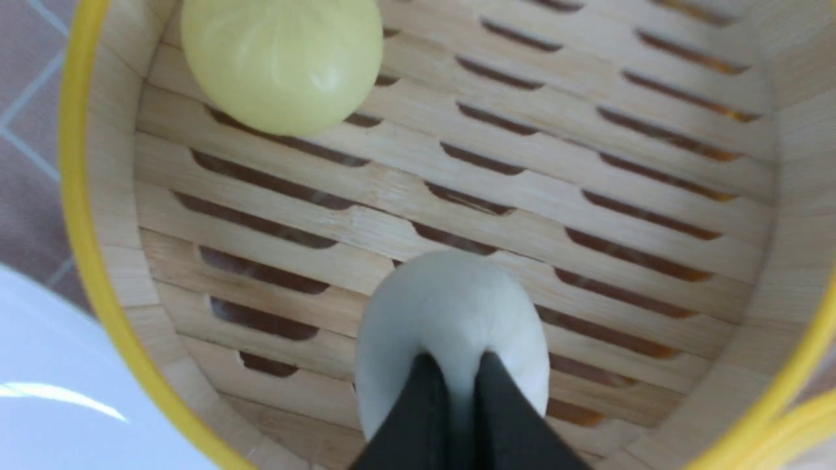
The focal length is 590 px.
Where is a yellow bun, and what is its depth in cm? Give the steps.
Location: (283, 54)
Edge pixels: (190, 67), (379, 67)
Apparent size = 379 − 190 = 189 px
Real size ≈ 5.3 cm
Distance = focal length × real size ÷ apparent size = 590 × 5.3 ÷ 189 = 16.5 cm
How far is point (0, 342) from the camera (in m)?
0.200
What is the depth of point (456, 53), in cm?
20.1
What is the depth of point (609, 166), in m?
0.207
